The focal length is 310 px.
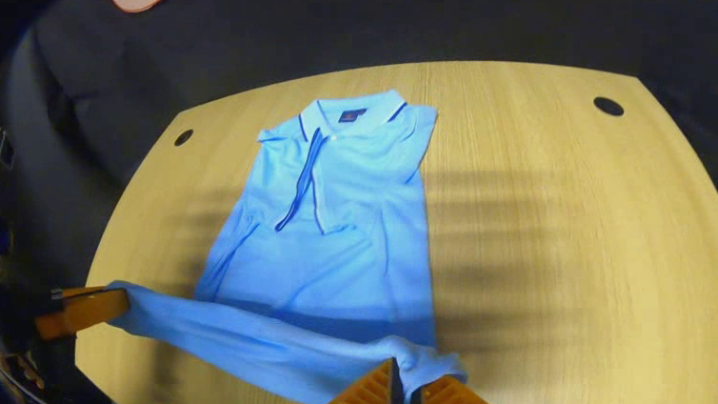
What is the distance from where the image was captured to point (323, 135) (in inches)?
17.67

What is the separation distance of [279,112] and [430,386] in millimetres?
554

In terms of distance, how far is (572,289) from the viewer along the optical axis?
22.4cm

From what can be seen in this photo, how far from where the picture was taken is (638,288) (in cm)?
19.8

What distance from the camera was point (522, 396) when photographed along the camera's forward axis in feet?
0.587

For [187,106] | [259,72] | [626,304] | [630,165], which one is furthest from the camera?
[187,106]

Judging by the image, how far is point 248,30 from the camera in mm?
487

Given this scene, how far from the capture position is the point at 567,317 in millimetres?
210

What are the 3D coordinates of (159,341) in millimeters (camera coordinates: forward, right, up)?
(299, -273, -193)

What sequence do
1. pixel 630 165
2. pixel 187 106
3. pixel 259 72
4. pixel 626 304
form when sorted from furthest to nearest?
1. pixel 187 106
2. pixel 259 72
3. pixel 630 165
4. pixel 626 304

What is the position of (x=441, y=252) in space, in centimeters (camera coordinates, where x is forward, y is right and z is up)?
(28.8, 8.1, -5.7)

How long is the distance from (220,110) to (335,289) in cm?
59.1

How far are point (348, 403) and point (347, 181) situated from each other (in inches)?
12.02

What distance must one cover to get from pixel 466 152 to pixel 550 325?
0.824 feet

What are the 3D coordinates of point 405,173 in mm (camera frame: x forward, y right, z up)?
(362, 55, 39)

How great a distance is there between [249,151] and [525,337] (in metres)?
0.490

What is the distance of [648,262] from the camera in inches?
8.21

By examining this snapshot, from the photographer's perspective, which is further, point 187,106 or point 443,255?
point 187,106

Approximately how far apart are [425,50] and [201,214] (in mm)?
505

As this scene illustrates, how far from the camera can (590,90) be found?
0.398 metres

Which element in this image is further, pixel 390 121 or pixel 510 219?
pixel 390 121

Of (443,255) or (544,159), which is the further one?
(544,159)

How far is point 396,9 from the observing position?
0.426 m
